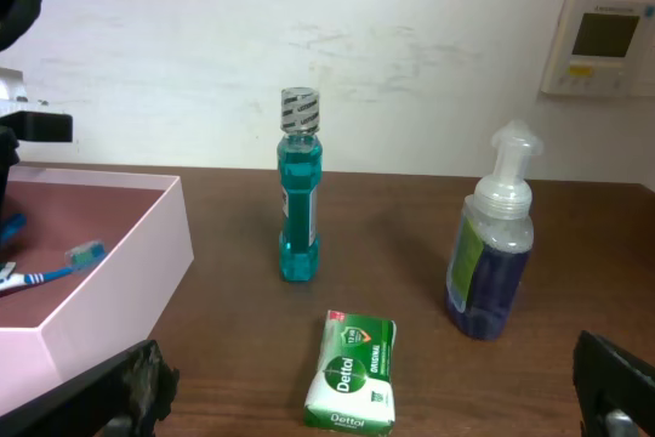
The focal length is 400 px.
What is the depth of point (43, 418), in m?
0.061
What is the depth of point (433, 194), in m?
0.581
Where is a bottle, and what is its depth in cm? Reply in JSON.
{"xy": [495, 238], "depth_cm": 29.4}
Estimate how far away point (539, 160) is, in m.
0.642
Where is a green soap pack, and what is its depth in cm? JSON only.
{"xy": [349, 401], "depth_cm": 24.3}
